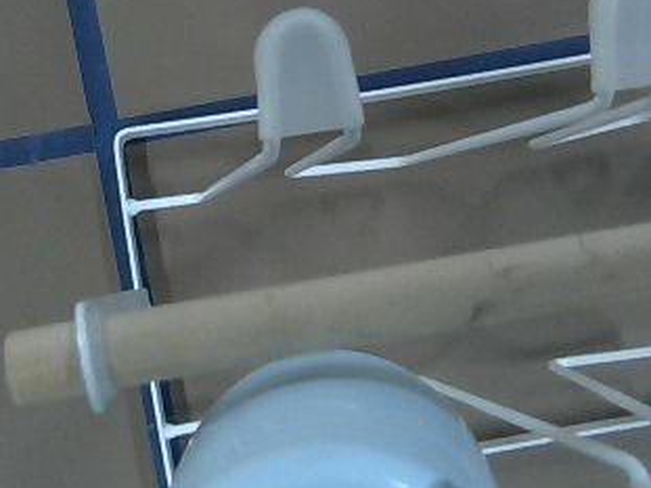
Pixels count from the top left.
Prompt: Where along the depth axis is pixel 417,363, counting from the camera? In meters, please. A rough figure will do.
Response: Approximately 0.35 m

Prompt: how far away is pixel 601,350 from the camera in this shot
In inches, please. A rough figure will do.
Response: Approximately 14 in

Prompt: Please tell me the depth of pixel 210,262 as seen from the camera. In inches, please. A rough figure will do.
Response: Approximately 14 in

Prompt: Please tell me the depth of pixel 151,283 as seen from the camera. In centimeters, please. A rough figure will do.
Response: Approximately 34 cm

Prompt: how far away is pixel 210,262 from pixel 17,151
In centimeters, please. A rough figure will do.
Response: Approximately 8 cm

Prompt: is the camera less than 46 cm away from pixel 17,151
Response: Yes

